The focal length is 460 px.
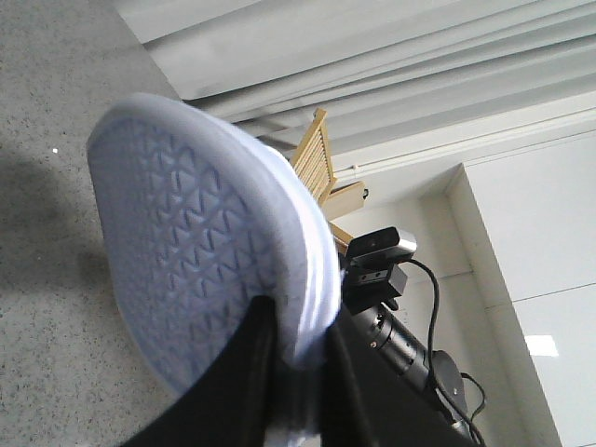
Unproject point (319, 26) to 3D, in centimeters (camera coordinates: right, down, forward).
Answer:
(3.6, -30.6, 79.1)

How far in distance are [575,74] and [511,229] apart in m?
0.513

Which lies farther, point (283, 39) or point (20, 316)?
point (283, 39)

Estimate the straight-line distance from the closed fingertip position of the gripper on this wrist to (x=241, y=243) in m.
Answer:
0.028

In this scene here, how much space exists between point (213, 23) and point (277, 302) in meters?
0.740

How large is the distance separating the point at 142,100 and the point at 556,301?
152.9 cm

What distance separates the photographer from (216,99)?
3.167ft

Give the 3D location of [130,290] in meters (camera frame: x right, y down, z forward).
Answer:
(-0.067, 0.034, 0.184)

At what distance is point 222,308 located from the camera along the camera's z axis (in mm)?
138

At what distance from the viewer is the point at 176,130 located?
0.130 meters

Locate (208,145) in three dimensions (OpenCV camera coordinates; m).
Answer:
(-0.024, -0.016, 0.123)

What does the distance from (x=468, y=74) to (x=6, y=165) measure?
3.191 feet

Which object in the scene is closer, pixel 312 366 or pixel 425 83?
pixel 312 366

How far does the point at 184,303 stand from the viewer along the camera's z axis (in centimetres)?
15.2

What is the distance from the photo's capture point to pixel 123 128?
15.1 cm

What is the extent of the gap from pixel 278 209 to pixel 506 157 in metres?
1.574

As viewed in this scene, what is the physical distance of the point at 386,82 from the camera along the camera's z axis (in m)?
1.007

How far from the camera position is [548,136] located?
1.421m

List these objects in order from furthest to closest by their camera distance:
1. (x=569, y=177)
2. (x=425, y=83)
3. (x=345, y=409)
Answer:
(x=569, y=177)
(x=425, y=83)
(x=345, y=409)

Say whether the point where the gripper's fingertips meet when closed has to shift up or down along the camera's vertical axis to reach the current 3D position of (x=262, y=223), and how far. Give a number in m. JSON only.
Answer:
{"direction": "up", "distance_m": 0.029}

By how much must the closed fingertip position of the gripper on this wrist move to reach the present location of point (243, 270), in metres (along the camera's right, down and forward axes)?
(-0.015, -0.015, 0.010)

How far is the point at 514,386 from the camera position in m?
1.567

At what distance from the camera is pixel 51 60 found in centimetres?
44.5

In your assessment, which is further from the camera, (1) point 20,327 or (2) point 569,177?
(2) point 569,177

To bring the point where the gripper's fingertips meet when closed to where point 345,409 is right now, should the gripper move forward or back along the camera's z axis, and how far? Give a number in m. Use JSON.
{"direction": "back", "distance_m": 0.038}

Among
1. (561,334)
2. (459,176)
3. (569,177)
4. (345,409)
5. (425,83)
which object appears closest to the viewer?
(345,409)

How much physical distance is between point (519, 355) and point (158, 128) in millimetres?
1590
